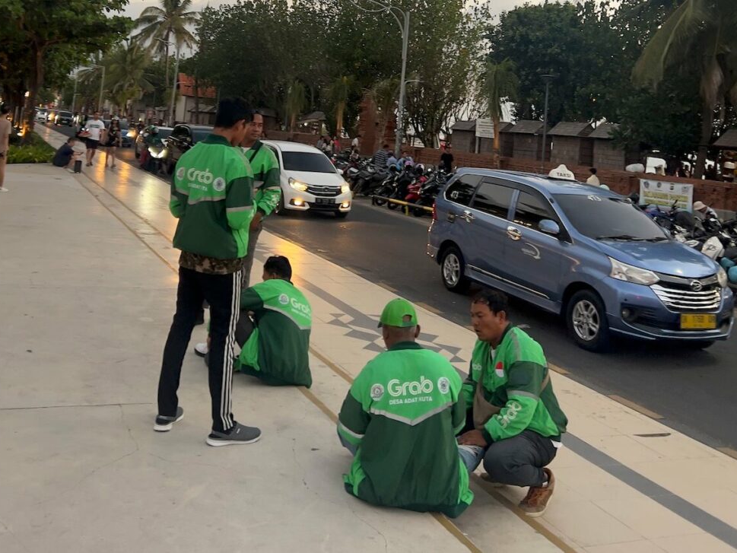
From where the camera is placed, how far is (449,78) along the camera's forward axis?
159ft

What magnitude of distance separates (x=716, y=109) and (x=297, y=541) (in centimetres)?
3475

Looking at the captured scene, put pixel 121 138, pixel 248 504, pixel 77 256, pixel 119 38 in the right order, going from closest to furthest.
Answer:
pixel 248 504 < pixel 77 256 < pixel 119 38 < pixel 121 138

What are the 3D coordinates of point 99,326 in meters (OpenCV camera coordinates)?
(-2.25, 0.42, 7.44)

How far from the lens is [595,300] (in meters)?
9.09

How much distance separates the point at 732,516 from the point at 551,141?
43.0 m

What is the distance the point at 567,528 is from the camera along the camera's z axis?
461 centimetres

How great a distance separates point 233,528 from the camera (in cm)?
397

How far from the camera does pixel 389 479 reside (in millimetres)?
4266

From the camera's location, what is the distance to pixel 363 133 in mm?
44999

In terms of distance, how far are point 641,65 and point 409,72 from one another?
2068 cm

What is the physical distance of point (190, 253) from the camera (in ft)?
16.0

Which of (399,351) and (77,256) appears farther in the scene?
(77,256)

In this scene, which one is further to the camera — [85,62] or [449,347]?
[85,62]

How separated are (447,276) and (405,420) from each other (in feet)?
25.3

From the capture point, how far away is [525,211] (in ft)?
34.1

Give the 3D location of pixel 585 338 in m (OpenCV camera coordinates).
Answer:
(2.24, 0.64, 9.22)

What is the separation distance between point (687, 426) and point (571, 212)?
3537 millimetres

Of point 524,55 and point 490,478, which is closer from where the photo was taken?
point 490,478

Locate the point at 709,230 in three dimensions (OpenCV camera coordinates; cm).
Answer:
(579, -77, 1515)

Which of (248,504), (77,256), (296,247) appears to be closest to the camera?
(248,504)

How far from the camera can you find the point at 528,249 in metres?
10.1

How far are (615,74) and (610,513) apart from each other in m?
41.3
